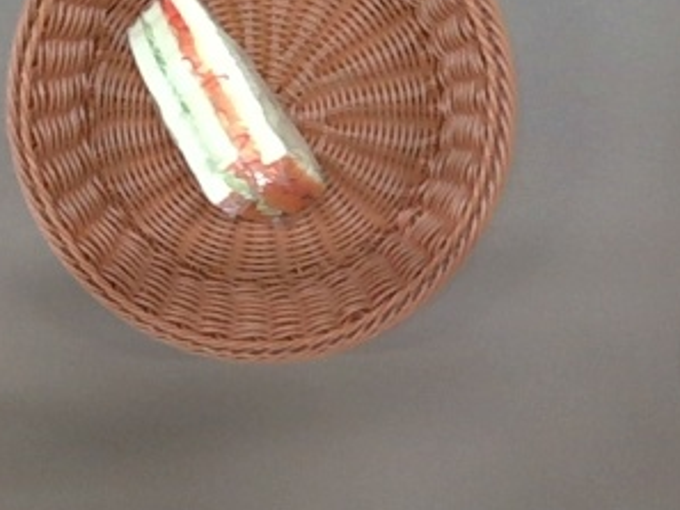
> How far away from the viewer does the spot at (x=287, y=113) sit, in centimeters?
Close to 55.5cm.
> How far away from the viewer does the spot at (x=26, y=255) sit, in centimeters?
Close to 58.7cm.
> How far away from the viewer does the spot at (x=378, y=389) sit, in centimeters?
Close to 61.9cm.
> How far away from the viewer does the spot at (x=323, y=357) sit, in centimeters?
Close to 61.1cm.
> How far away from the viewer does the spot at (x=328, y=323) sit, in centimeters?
Close to 55.8cm.
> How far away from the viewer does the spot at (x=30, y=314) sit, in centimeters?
Close to 59.6cm.
